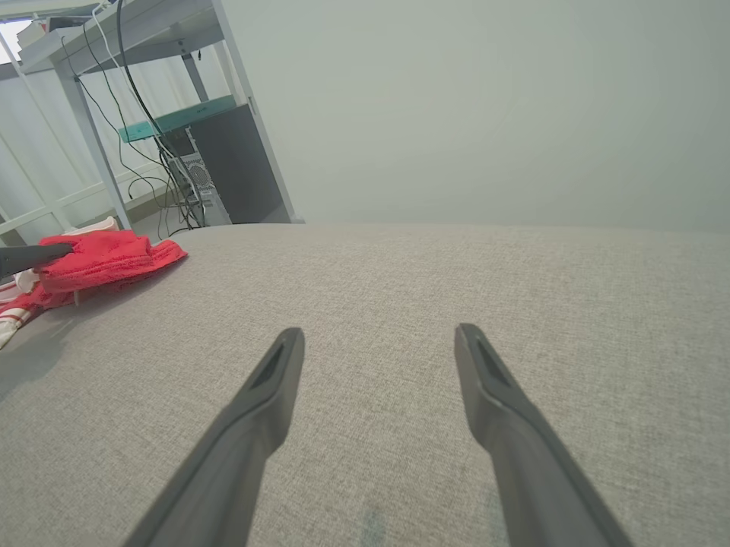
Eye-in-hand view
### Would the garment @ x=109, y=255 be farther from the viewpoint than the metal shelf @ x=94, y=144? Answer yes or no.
no

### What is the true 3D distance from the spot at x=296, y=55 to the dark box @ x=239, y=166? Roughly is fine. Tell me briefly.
I get 1051 mm.

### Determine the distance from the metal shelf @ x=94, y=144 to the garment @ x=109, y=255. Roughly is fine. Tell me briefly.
Best guess: 1397 mm.

